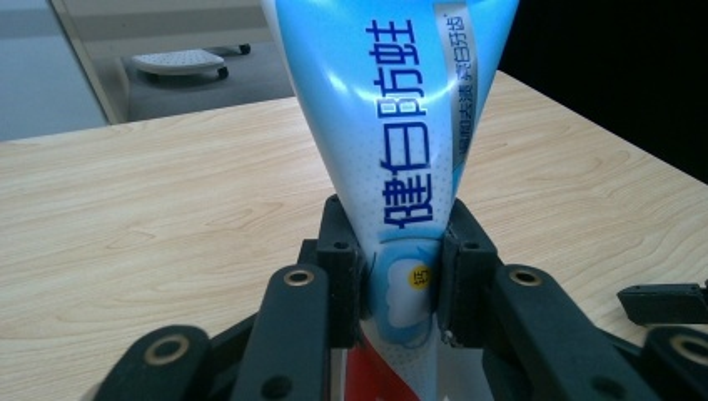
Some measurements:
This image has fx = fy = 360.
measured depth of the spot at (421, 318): 9 centimeters
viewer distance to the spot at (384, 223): 8 centimeters
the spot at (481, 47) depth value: 8 centimeters
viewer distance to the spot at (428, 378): 9 centimeters
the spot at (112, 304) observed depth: 23 centimeters
